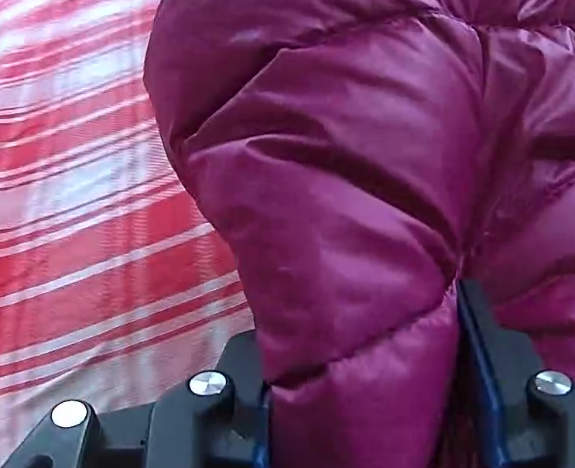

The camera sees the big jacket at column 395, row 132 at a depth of 10 cm.
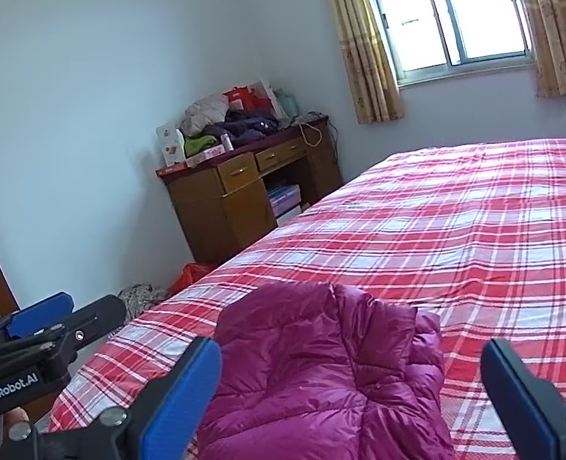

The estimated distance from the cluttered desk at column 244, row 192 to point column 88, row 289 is 112 cm.
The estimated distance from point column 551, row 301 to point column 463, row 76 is 203 cm.
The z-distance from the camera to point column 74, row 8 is 179 cm.
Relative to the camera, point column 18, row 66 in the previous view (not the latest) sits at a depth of 46 cm.
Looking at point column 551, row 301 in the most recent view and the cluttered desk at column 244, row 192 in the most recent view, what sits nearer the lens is point column 551, row 301 in the most recent view.
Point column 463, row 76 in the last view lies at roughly 193 cm from the camera.
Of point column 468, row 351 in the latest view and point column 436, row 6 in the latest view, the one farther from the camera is point column 436, row 6 in the latest view.
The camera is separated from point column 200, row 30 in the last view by 245 cm.
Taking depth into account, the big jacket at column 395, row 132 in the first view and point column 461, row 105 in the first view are 2 cm apart.
